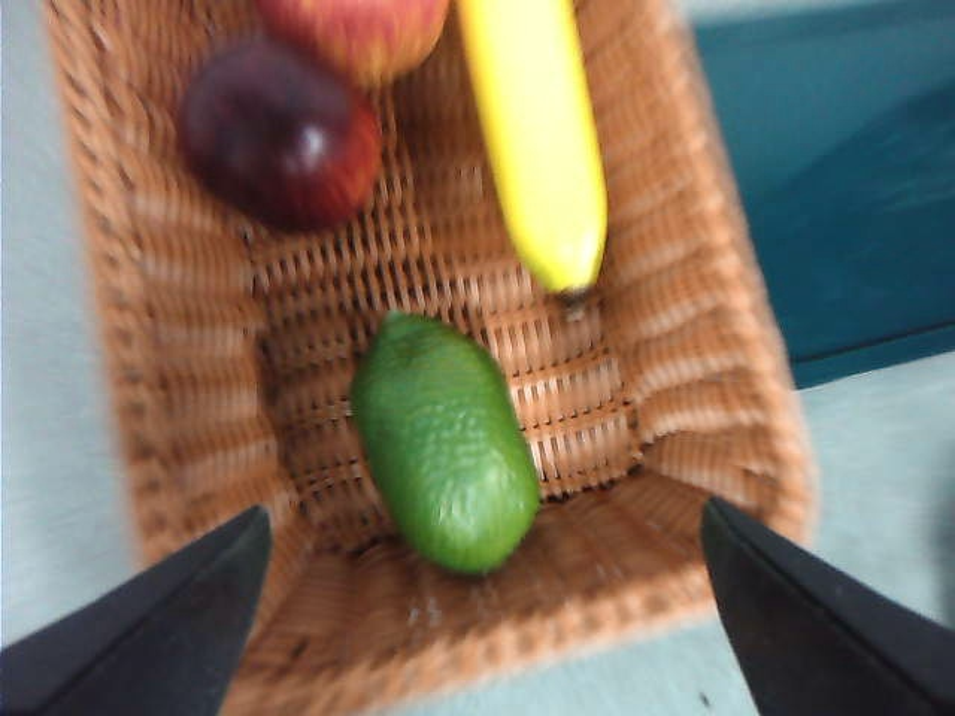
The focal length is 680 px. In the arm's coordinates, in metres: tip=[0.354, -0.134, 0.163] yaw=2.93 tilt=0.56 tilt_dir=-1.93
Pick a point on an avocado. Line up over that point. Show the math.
Avocado: at (443, 440)
Going straight down, the gripper lands at: (467, 511)
Error right in the picture ~ -0.007 m
Error up in the picture ~ 0.020 m
Picture right, in the arm's axes = (cos(yaw), sin(yaw)) = (cos(2.93), sin(2.93)) = (-0.978, 0.210)
Picture up, in the arm's axes = (-sin(yaw), cos(yaw)) = (-0.210, -0.978)
Move = error right * picture right + error up * picture up = -0.007 * (-0.978, 0.210) + 0.020 * (-0.210, -0.978) = (0.003, -0.021) m
Target = tip + move = (0.354, -0.134) + (0.003, -0.021) = (0.357, -0.155) m
Length of the move = sqrt(0.003**2 + (-0.021)**2) = 0.021 m
Lined up before the move (within 0.02 m)? 0.021 >= 0.02, so no
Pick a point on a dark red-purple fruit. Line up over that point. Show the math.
Dark red-purple fruit: at (279, 132)
Going straight down, the gripper lands at: (467, 511)
Error right in the picture ~ -0.058 m
Error up in the picture ~ 0.111 m
Picture right, in the arm's axes = (cos(yaw), sin(yaw)) = (cos(2.93), sin(2.93)) = (-0.978, 0.210)
Picture up, in the arm's axes = (-sin(yaw), cos(yaw)) = (-0.210, -0.978)
Move = error right * picture right + error up * picture up = -0.058 * (-0.978, 0.210) + 0.111 * (-0.210, -0.978) = (0.033, -0.121) m
Target = tip + move = (0.354, -0.134) + (0.033, -0.121) = (0.387, -0.255) m
Length of the move = sqrt(0.033**2 + (-0.121)**2) = 0.125 m
Lined up before the move (within 0.02 m)? 0.125 >= 0.02, so no
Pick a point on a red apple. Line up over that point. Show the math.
Red apple: at (358, 29)
Going straight down, the gripper lands at: (467, 511)
Error right in the picture ~ -0.035 m
Error up in the picture ~ 0.150 m
Picture right, in the arm's axes = (cos(yaw), sin(yaw)) = (cos(2.93), sin(2.93)) = (-0.978, 0.210)
Picture up, in the arm's axes = (-sin(yaw), cos(yaw)) = (-0.210, -0.978)
Move = error right * picture right + error up * picture up = -0.035 * (-0.978, 0.210) + 0.150 * (-0.210, -0.978) = (0.003, -0.154) m
Target = tip + move = (0.354, -0.134) + (0.003, -0.154) = (0.357, -0.288) m
Length of the move = sqrt(0.003**2 + (-0.154)**2) = 0.154 m
Lined up before the move (within 0.02 m)? 0.154 >= 0.02, so no
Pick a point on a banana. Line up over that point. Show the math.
Banana: at (534, 140)
Going straight down, the gripper lands at: (467, 511)
Error right in the picture ~ 0.023 m
Error up in the picture ~ 0.126 m
Picture right, in the arm's axes = (cos(yaw), sin(yaw)) = (cos(2.93), sin(2.93)) = (-0.978, 0.210)
Picture up, in the arm's axes = (-sin(yaw), cos(yaw)) = (-0.210, -0.978)
Move = error right * picture right + error up * picture up = 0.023 * (-0.978, 0.210) + 0.126 * (-0.210, -0.978) = (-0.049, -0.118) m
Target = tip + move = (0.354, -0.134) + (-0.049, -0.118) = (0.305, -0.252) m
Length of the move = sqrt((-0.049)**2 + (-0.118)**2) = 0.128 m
Lined up before the move (within 0.02 m)? 0.128 >= 0.02, so no
